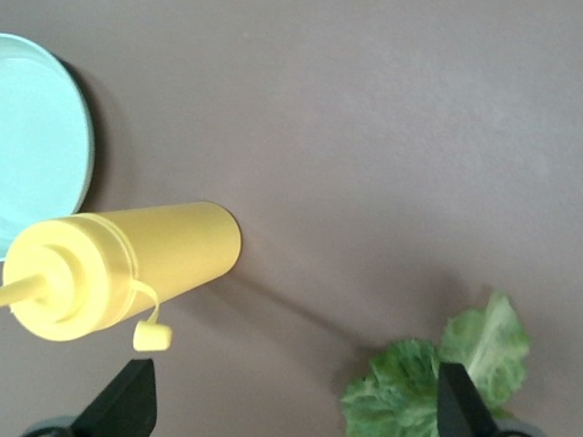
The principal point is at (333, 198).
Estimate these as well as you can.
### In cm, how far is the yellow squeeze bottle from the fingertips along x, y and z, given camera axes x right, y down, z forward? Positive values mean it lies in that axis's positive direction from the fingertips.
[-11.1, -2.4, 6.9]

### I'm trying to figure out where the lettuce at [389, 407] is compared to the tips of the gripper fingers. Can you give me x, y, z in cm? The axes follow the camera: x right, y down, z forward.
[5.2, 9.3, 18.6]

